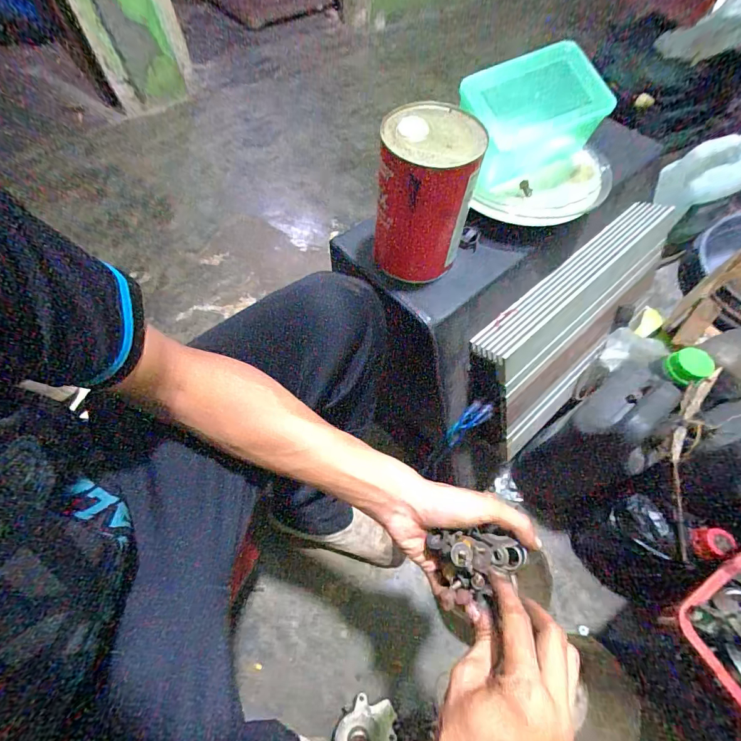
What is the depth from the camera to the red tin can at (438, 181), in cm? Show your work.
Edges: (435, 101), (425, 284)
Physical size across the line of sight ≈ 19.9 cm
Apparent size = √((435 − 425)² + (284 − 101)²) = 183 px
Focal length ≈ 380 px
Distance from the camera = focal length × physical size ÷ apparent size = 380 × 19.9 ÷ 183 = 41.3 cm
